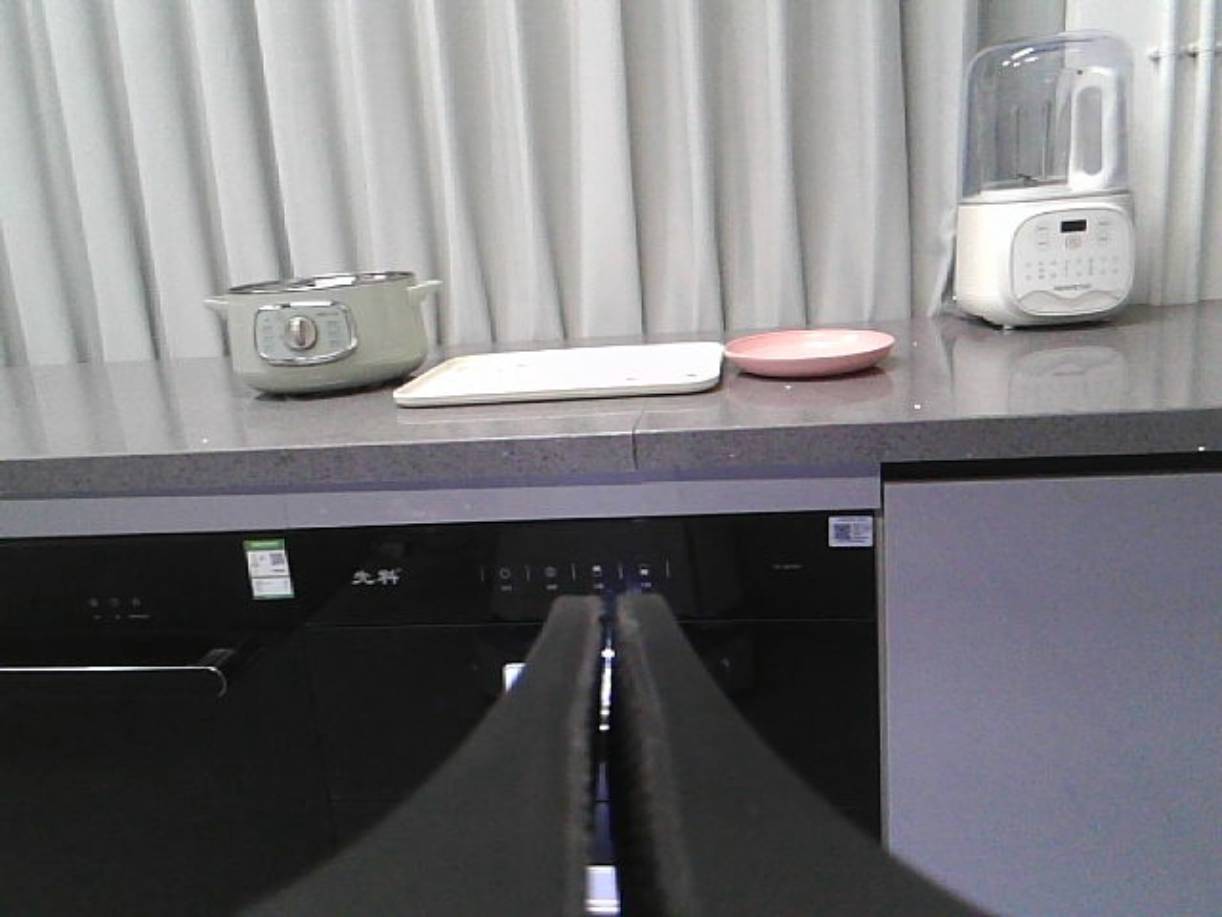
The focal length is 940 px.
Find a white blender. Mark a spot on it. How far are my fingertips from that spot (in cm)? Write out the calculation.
Where the fingertips would meet: at (609, 665), depth ≈ 12.0 cm
White blender: at (1049, 182), depth ≈ 126.5 cm
Forward = object depth - fingertip depth = 126.5 - 12.0 = 114.5 cm
Right of the fingertips ≈ 58.4 cm
Down from the fingertips ≈ -35.8 cm
Straight-line distance = sqrt(forward^2 + right^2 + down^2) = sqrt(114.5^2 + 58.4^2 + (-35.8)^2) = 133.4 cm
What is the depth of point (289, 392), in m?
1.197
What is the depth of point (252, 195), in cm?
156.1
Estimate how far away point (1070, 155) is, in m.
1.236
